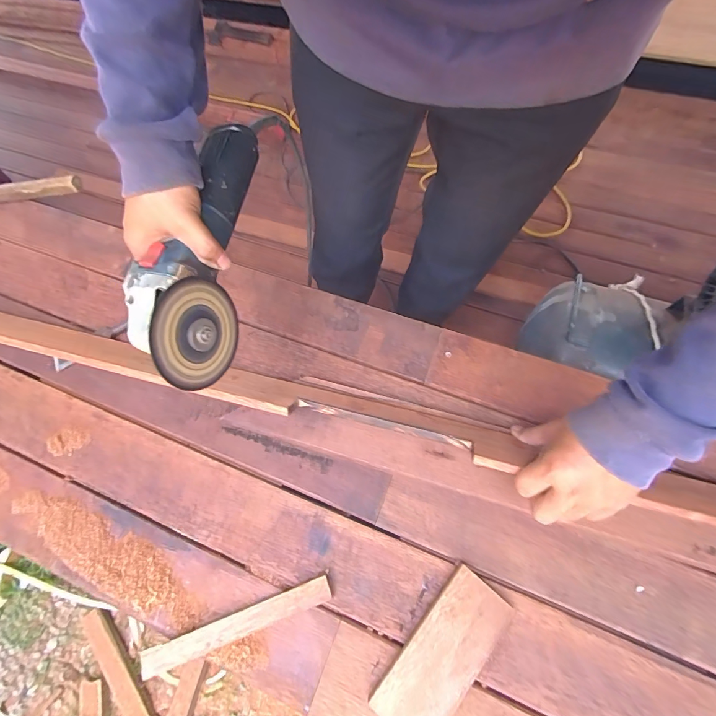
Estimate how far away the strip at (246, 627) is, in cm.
38.9
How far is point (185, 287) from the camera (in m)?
0.334
